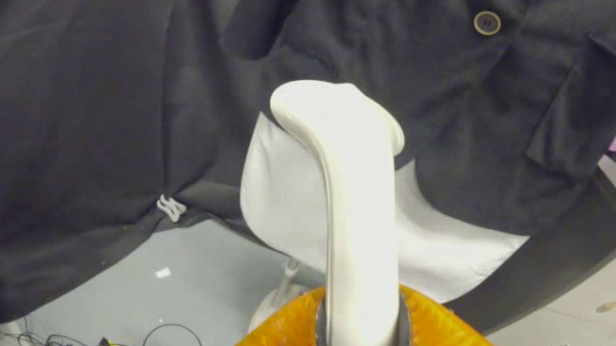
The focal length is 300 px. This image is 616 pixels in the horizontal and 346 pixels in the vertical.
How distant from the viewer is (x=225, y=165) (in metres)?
1.12

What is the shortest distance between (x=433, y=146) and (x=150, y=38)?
822 millimetres

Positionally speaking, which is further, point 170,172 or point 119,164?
point 170,172

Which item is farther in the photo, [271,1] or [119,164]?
[119,164]

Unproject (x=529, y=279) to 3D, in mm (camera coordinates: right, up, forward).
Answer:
(251, -150, 265)

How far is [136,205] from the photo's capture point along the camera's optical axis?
1.01 metres

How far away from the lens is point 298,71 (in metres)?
0.25

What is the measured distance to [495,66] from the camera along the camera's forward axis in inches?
7.46

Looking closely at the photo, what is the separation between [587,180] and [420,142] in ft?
0.67

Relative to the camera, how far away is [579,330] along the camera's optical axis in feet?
0.72

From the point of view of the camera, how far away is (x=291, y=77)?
0.25 metres

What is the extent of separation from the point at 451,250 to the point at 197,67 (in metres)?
0.92

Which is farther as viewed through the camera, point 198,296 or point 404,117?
point 198,296

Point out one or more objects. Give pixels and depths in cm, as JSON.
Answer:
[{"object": "white garment steamer", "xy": [354, 220], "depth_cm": 12.4}, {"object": "white cabinet", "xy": [604, 295], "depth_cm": 18.2}, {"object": "black buttoned shirt", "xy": [434, 13], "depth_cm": 18.4}, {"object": "white mannequin torso", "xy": [284, 201], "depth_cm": 33.3}]

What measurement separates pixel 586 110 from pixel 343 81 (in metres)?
0.22

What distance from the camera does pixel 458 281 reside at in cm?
31.0

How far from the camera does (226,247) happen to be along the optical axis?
1123 millimetres

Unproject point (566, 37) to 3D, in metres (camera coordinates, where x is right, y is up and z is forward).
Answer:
(0.202, 0.130, 0.152)
